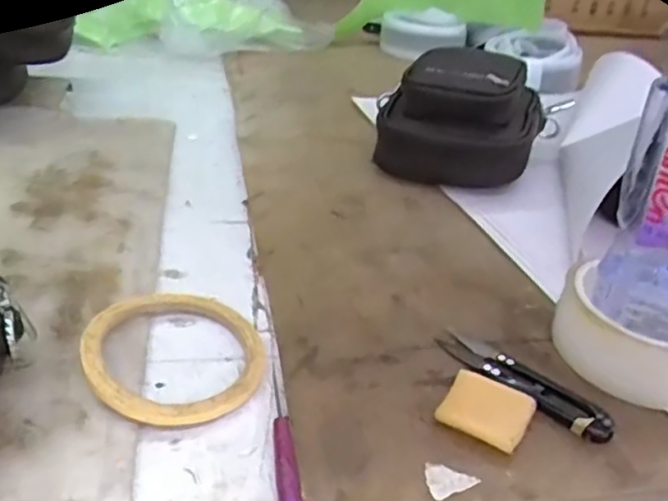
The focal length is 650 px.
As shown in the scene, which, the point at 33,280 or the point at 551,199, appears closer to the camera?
the point at 33,280

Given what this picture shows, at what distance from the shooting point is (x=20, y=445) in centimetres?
28.5

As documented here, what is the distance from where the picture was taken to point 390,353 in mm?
352

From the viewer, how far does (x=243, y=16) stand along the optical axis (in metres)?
0.808

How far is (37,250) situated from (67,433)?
165 mm

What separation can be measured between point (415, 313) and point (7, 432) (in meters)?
0.219

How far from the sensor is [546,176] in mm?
552

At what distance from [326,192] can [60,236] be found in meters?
0.195

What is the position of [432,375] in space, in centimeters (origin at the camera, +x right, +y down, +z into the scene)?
(5.1, 6.5, 34.0)

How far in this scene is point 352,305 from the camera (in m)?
0.385

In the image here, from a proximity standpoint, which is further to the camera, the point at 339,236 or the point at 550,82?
the point at 550,82

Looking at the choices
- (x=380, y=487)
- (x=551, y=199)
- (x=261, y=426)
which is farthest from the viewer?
(x=551, y=199)

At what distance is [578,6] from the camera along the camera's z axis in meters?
1.056

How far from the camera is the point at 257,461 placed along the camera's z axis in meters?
0.300

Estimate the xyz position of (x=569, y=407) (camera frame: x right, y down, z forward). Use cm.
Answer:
(11.6, 7.7, 32.2)

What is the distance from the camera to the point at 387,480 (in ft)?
0.945

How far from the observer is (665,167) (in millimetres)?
293

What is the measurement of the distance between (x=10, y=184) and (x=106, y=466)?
0.951 feet

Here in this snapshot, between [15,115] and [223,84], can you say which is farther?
[223,84]

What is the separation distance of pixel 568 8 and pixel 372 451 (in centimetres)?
97.0

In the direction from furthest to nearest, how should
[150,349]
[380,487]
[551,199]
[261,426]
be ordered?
[551,199] > [150,349] > [261,426] > [380,487]

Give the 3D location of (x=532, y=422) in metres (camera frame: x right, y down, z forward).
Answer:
(0.096, 0.083, 0.316)

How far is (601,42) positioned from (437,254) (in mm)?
804
